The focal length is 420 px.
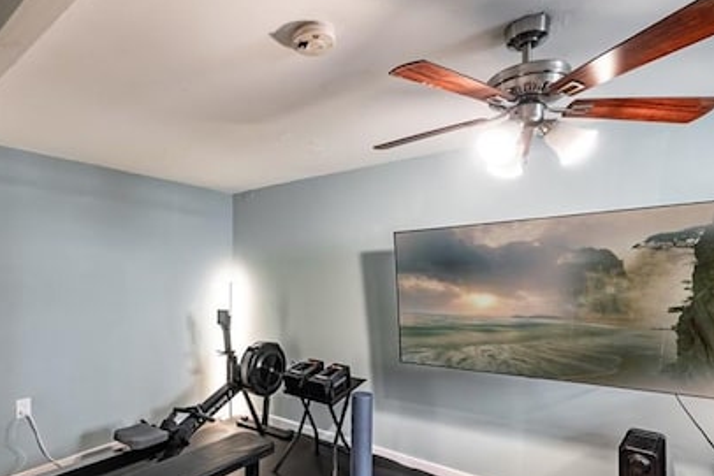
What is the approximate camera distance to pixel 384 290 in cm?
346

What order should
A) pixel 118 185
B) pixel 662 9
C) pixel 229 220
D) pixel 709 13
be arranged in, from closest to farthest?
1. pixel 709 13
2. pixel 662 9
3. pixel 118 185
4. pixel 229 220

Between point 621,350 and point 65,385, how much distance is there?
368 centimetres

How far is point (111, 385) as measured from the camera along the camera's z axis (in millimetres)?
3127

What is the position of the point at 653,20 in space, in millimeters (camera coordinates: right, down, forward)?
(1027, -755, 1737)

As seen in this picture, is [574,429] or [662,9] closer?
[662,9]

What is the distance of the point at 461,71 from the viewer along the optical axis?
2.03 metres

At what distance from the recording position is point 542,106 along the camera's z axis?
5.63ft

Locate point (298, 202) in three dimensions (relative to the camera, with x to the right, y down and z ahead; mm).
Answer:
(-605, -313, 4008)

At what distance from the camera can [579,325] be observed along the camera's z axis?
2421 millimetres

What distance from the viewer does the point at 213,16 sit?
1497 mm

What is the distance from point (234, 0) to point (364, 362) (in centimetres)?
282

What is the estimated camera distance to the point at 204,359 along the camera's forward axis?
397 cm

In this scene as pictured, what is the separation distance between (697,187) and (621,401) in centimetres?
125

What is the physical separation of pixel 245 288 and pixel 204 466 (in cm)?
238

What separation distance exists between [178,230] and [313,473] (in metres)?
2.50

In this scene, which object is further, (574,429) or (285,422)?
(285,422)

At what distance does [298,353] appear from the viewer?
3.85 meters

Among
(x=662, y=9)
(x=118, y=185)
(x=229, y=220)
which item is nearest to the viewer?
(x=662, y=9)

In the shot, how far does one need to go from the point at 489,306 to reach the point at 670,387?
927mm

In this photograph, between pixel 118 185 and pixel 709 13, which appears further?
pixel 118 185

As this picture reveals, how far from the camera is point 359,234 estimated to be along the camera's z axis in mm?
3633

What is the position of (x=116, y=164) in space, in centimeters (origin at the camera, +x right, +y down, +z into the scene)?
(-197, -59, 322)
